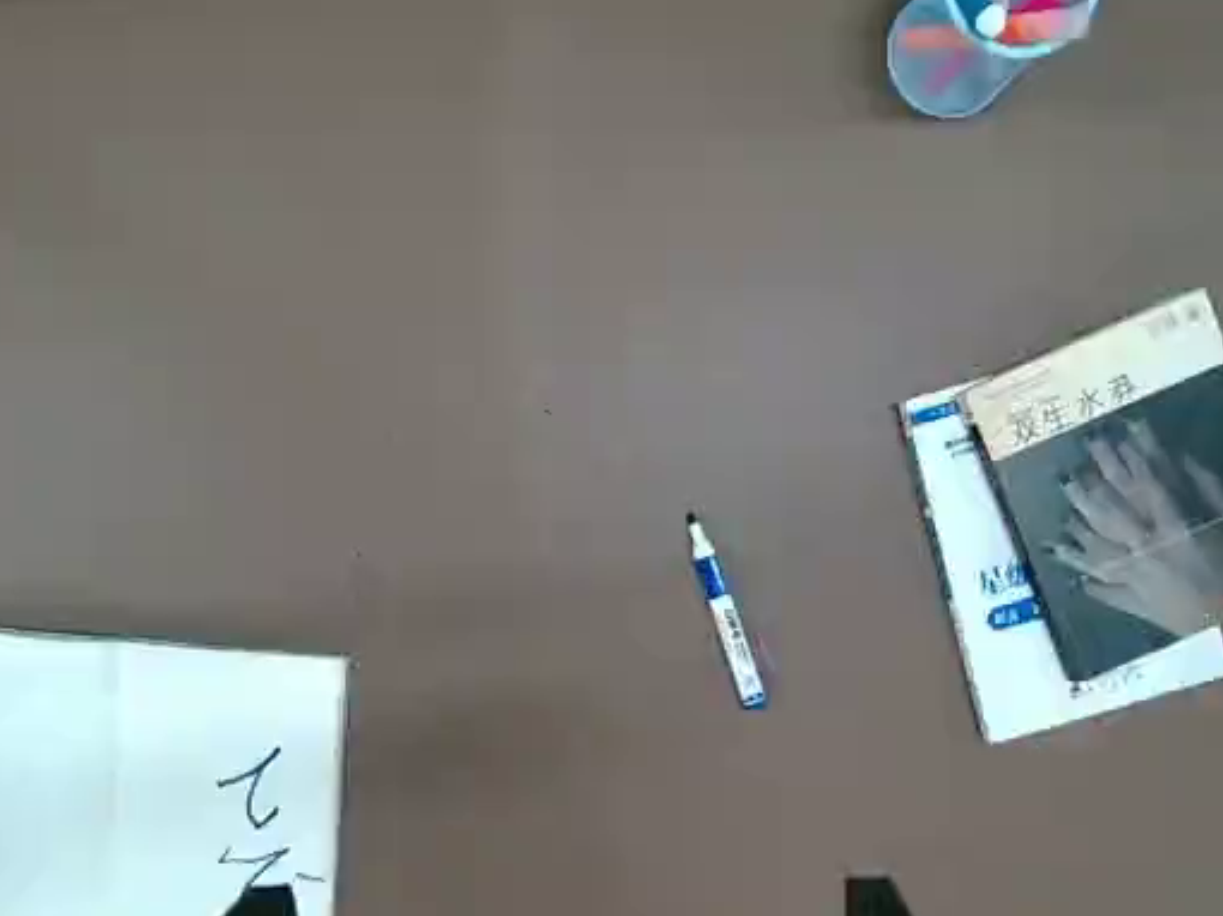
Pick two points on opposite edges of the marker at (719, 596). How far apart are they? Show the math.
True size ≈ 13.8 cm
Endpoints: (691, 513), (757, 709)
Size in the image = √((757 − 691)² + (709 − 513)²) = 207 px
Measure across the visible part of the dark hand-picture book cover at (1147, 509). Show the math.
True size ≈ 20.7 cm
Endpoints: (1082, 339), (1193, 630)
Size in the image = √((1193 − 1082)² + (630 − 339)²) = 311 px
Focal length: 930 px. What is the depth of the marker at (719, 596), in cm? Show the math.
Distance from the camera = focal length × true size / size in the image = 930 × 13.8 / 207 = 62.0 cm
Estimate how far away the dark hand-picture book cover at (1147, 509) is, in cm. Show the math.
Distance from the camera = focal length × true size / size in the image = 930 × 20.7 / 311 = 61.9 cm
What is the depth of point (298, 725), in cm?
61.1
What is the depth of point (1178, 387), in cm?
58.9
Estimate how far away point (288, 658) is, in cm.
60.8
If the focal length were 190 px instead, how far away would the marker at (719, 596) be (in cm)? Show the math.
Distance from the camera = focal length × true size / size in the image = 190 × 13.8 / 207 = 12.7 cm
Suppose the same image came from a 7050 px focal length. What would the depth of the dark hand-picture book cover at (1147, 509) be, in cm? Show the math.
Distance from the camera = focal length × true size / size in the image = 7050 × 20.7 / 311 = 469.2 cm
